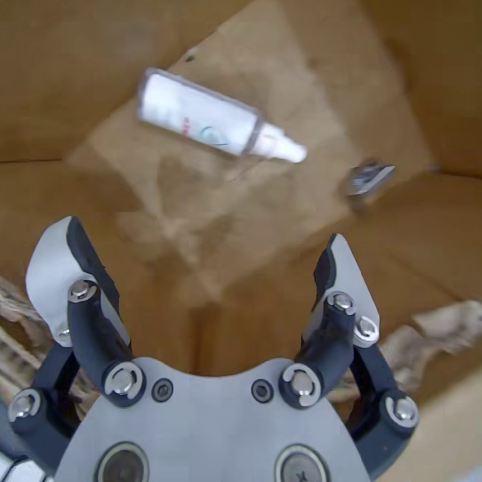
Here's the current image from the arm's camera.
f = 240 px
<question>How far should the jaws open to grab the white bottle? In inches, please.</question>
<answer>About 1.5 inches.</answer>
<question>What is the longest dimension of the white bottle? In inches, please.</question>
<answer>About 5.6 inches.</answer>
<question>At what distance from the camera does the white bottle appear? In inches, please.</question>
<answer>About 6.8 inches.</answer>
